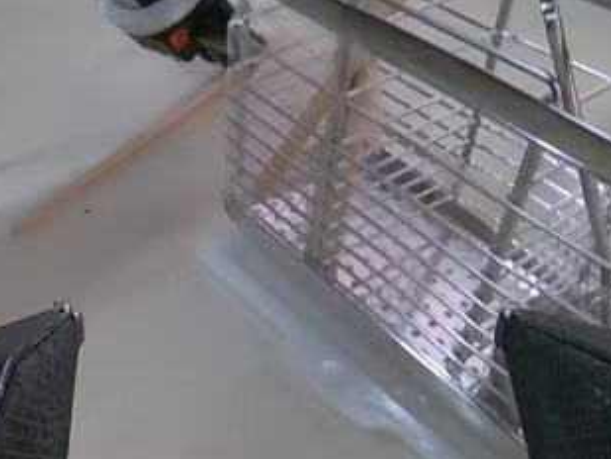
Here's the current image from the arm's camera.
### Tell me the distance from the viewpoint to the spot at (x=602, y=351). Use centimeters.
Approx. 8.5 cm

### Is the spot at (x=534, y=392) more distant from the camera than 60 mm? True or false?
True

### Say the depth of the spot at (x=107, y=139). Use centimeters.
Approx. 42.6 cm

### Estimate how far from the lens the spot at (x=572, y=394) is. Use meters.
Approx. 0.088 m

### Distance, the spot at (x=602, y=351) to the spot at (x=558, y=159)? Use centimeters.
Approx. 16.4 cm

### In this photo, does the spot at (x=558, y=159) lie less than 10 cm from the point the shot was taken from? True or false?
False

